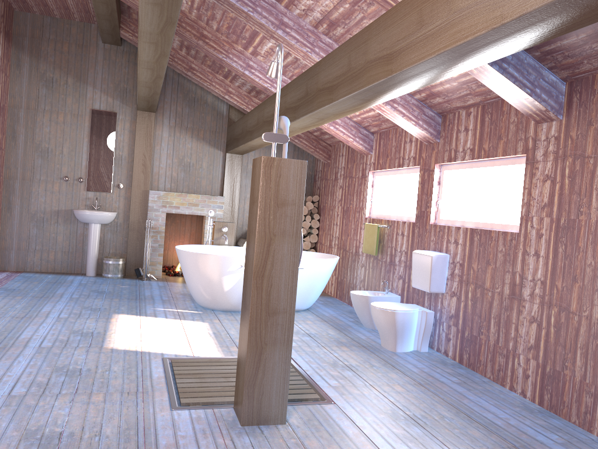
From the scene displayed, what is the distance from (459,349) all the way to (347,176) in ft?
10.9

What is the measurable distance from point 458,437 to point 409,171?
3.28 metres

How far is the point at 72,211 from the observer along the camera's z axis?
7.55m

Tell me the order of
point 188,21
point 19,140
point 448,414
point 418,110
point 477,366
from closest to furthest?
point 448,414
point 477,366
point 418,110
point 188,21
point 19,140

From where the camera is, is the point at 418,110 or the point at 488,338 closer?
the point at 488,338

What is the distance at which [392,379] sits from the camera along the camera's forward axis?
12.6ft

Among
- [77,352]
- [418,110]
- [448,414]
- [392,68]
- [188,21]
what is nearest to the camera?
[392,68]

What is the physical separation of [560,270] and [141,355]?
307 cm

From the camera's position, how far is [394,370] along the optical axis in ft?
13.4

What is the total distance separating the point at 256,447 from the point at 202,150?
6.05 metres

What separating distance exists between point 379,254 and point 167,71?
436 centimetres

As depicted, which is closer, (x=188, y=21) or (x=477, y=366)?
(x=477, y=366)

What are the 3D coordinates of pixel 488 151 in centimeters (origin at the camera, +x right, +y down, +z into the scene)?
(156, -60, 426)

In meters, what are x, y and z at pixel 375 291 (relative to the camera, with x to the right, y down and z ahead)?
(0.85, 0.74, 5.72)

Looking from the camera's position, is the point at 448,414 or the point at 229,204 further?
the point at 229,204

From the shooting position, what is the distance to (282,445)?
2.65 metres

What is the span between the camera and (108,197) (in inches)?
303

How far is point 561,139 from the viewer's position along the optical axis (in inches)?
138

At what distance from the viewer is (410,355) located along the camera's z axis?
456cm

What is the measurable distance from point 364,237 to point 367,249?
0.63 ft

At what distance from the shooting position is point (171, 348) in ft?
13.8

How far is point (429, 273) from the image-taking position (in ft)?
15.3

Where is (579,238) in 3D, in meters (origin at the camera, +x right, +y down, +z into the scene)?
(1.80, 0.09, 3.31)
